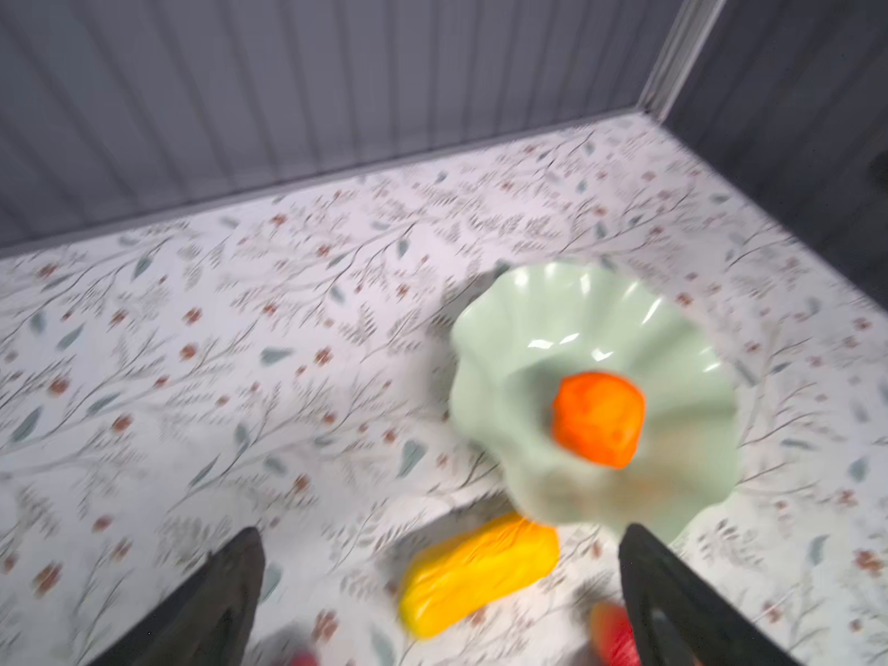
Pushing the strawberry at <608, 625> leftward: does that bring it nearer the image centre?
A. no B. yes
B.
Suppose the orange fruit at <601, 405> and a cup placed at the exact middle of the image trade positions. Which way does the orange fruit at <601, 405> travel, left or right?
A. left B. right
A.
